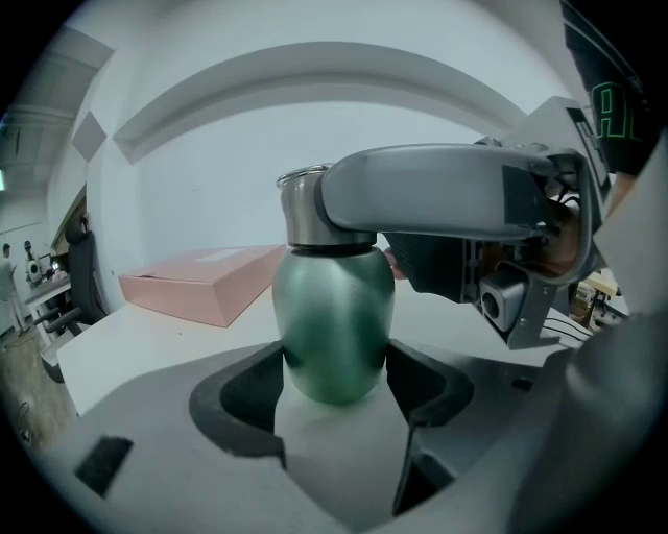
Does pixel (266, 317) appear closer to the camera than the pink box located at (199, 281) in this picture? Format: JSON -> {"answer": false}
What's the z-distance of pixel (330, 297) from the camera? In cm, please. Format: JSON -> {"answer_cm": 6.1}
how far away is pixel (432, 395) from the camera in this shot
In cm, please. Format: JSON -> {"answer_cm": 4.6}
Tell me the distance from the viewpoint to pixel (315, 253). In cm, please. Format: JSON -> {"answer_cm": 6.5}
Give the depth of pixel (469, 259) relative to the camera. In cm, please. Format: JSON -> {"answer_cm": 9.3}
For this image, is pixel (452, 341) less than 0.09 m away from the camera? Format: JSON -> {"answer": false}
